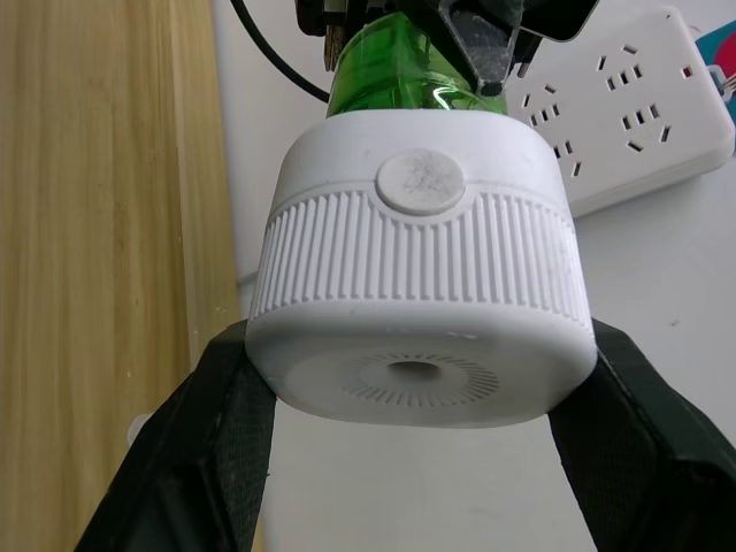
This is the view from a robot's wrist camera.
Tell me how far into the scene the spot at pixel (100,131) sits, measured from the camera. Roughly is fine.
33 centimeters
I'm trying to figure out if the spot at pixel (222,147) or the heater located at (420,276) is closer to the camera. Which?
The heater located at (420,276)
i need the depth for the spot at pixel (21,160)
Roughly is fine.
27 centimeters
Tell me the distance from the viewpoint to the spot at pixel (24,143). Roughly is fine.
28 centimeters
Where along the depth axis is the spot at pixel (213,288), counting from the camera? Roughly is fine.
38 centimeters
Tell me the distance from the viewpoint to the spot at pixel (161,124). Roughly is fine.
38 centimeters
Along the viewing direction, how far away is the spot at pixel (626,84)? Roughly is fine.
24 centimeters
